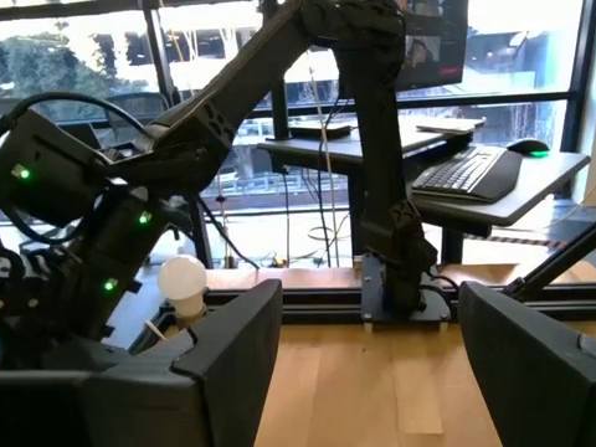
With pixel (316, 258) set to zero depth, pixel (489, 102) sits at 53.6 cm.
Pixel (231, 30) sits 300.4 cm from the camera.
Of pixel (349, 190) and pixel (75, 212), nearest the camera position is pixel (75, 212).
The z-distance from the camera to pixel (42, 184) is 29.0 cm.
